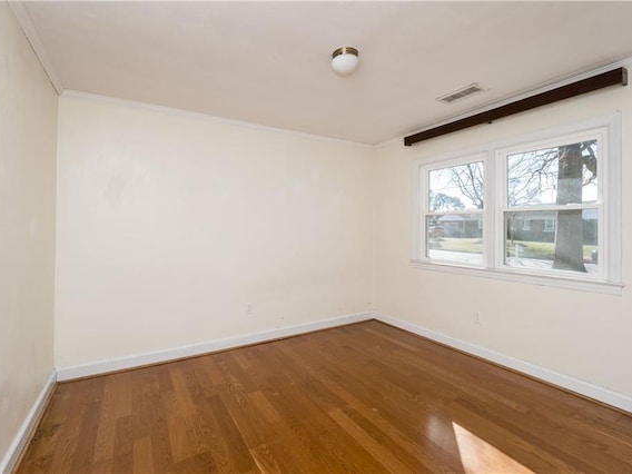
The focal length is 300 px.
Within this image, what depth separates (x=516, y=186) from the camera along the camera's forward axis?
122 inches

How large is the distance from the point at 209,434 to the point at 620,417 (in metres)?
2.96

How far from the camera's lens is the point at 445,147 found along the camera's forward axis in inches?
145

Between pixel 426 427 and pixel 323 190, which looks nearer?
pixel 426 427

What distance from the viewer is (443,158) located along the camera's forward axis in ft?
12.2

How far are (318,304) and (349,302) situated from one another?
539 millimetres

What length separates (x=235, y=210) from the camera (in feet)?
11.6

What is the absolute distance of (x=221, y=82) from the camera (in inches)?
103

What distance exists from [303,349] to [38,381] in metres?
2.31

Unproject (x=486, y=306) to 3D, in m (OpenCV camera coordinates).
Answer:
(1.81, 0.74, 3.27)

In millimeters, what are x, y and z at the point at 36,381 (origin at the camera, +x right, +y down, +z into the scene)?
(-2018, 1038, 2151)

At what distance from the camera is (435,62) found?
2.35m

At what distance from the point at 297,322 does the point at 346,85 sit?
285 centimetres

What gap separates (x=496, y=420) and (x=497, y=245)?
5.55 ft

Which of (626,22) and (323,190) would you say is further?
(323,190)

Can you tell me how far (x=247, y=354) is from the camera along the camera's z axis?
3.34 meters

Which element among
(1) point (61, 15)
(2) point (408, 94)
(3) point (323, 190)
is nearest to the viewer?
(1) point (61, 15)

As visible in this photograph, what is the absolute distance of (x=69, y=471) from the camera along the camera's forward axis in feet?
5.53

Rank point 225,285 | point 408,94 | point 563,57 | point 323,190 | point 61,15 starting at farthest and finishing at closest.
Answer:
point 323,190
point 225,285
point 408,94
point 563,57
point 61,15

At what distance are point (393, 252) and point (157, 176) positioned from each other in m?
3.15

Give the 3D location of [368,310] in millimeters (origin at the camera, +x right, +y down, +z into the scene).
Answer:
(804, 1131, 4661)

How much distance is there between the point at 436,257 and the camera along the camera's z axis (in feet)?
12.9

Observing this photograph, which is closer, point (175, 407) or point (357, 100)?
point (175, 407)
